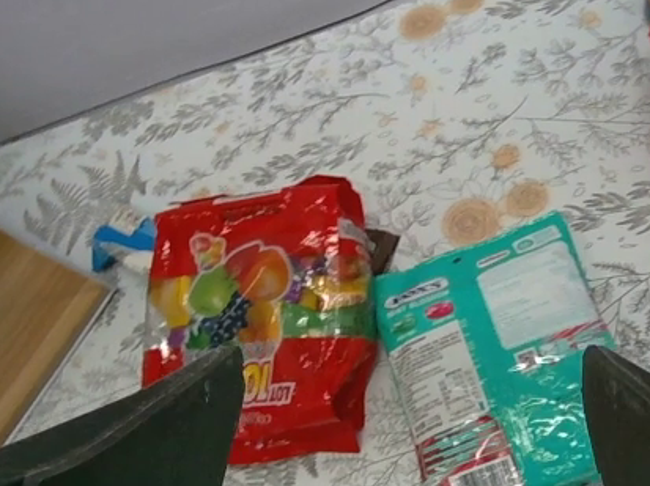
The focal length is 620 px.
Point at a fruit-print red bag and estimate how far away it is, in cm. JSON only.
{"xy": [263, 274], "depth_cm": 37.4}
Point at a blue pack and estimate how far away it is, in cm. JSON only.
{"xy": [487, 326], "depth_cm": 36.0}
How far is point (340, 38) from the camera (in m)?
0.537
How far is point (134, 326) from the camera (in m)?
0.471
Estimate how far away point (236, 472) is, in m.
0.395
